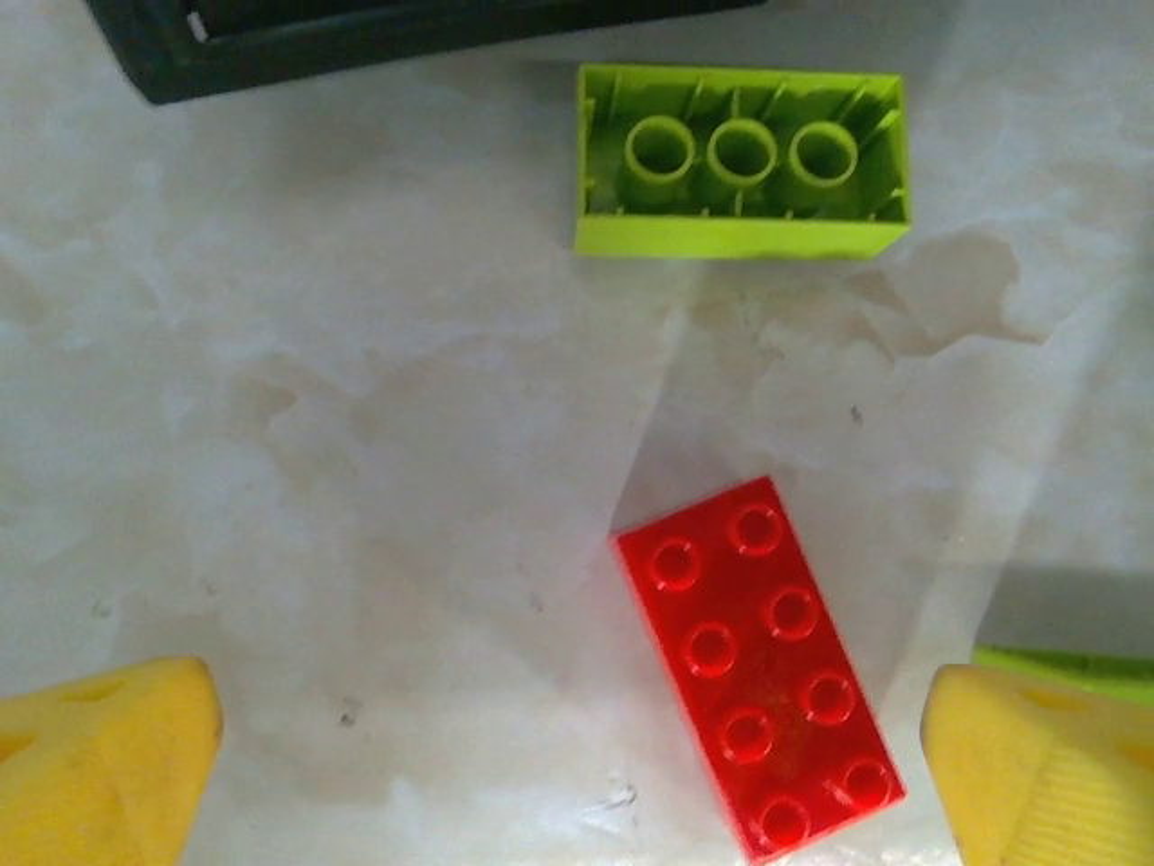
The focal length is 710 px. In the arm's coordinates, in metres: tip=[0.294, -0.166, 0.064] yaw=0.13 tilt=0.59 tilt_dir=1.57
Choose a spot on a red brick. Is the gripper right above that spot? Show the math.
Red brick: pixel (758, 672)
Spot straight below the gripper: (547, 639)
Gap right in the image ≈ 0.036 m
Gap up in the image ≈ -0.003 m
Image right, in the arm's axes = (cos(yaw), sin(yaw)) = (cos(0.13), sin(0.13)) = (0.992, 0.130)
Image up, in the arm's axes = (-sin(yaw), cos(yaw)) = (-0.130, 0.992)
Move = gap right * image right + gap up * image up = 0.036 * (0.992, 0.130) + (-0.003) * (-0.130, 0.992) = (0.036, 0.002) m
Goal = tip + move = (0.294, -0.166) + (0.036, 0.002) = (0.330, -0.164) m
Length of the move = sqrt(0.036^2 + 0.002^2) = 0.036 m
Lined up (within 0.02 m)? 0.036 >= 0.02, so no
